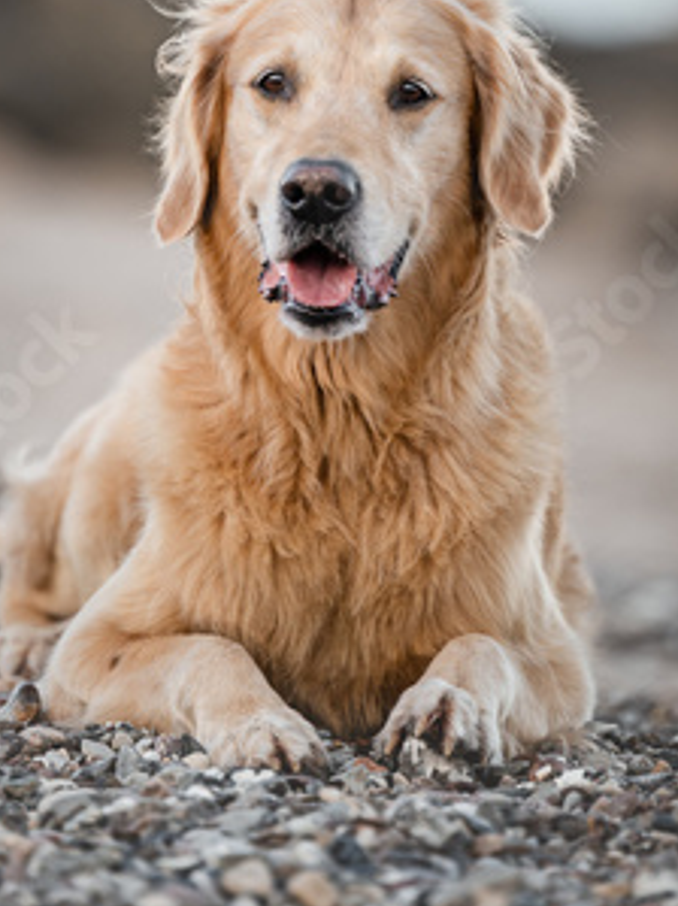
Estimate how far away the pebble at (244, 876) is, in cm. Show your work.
Endpoints: (220, 879), (274, 879)
Physical size ≈ 10.0 cm
Size in pixels = 274 - 220 = 54 px
Focal length ≈ 1710 px
Depth = focal length · physical size / size in pixels = 1710 · 10.0 / 54 = 316.7 cm
